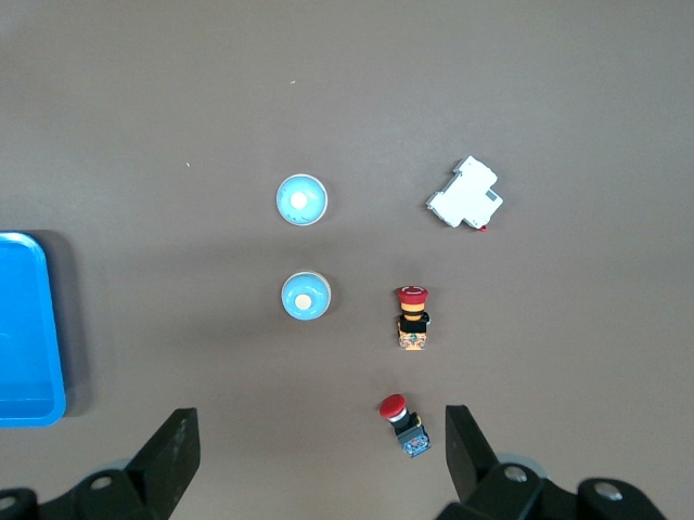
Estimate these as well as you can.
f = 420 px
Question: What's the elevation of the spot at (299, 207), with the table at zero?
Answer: 3.6 cm

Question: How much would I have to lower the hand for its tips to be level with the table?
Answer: 38.4 cm

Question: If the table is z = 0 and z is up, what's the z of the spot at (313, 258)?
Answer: 0.0 cm

